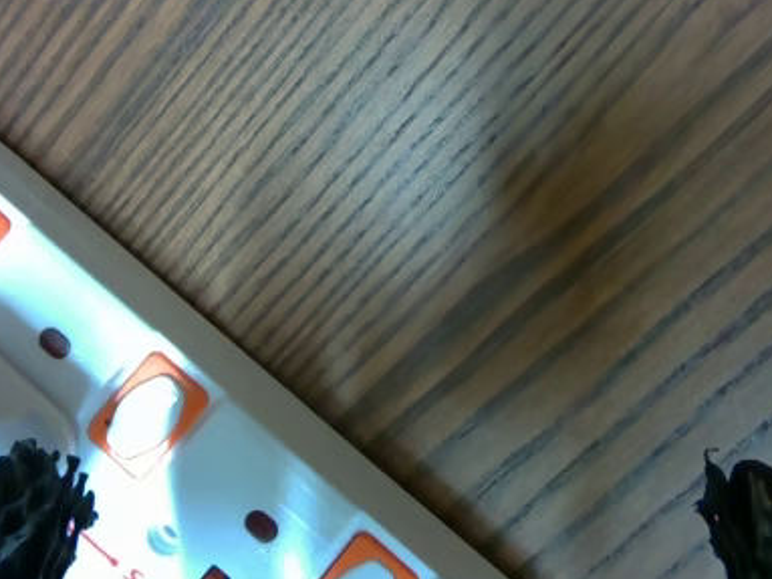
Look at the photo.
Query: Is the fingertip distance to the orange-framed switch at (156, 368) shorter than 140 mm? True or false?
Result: true
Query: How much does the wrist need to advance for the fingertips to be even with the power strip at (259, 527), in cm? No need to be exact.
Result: 2 cm
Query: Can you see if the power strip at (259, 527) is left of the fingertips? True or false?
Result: true
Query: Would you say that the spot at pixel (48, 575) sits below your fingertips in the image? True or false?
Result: true
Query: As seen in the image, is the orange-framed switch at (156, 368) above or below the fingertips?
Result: above
